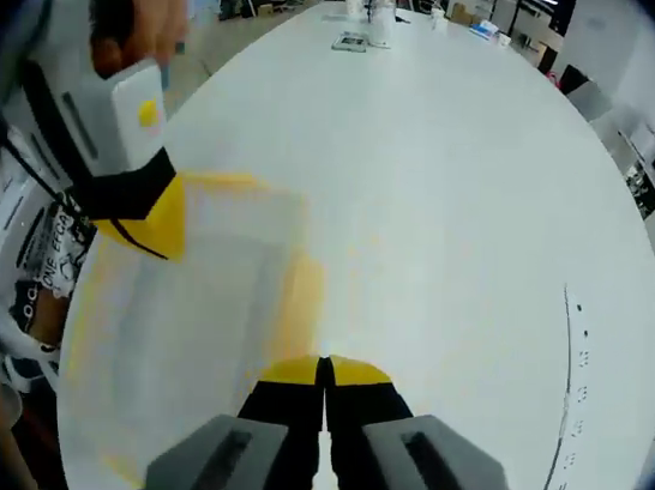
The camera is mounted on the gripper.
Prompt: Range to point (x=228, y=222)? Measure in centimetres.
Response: ~22.7 cm.

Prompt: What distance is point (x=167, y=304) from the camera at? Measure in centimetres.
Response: ~18.7 cm.

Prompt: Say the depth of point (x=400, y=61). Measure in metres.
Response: ~0.429 m.

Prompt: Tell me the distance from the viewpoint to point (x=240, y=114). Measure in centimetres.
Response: ~31.4 cm.

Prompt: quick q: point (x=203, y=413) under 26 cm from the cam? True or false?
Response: True.

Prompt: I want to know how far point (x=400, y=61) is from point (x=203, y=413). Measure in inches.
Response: ~25.7 in.

